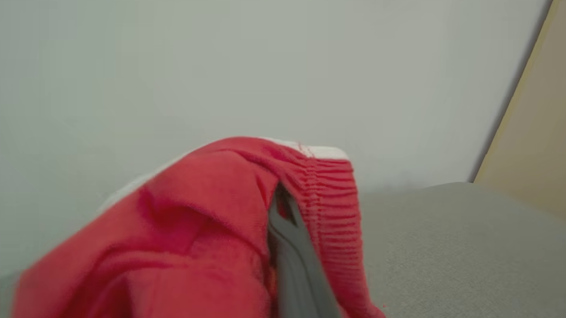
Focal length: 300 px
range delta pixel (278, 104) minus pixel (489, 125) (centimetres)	-36.3
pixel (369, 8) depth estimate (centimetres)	53.5
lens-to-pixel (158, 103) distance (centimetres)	41.3
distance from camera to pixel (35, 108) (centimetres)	33.8
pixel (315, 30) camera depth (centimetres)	49.8
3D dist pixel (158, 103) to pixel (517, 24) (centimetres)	87.1
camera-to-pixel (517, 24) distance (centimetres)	73.6
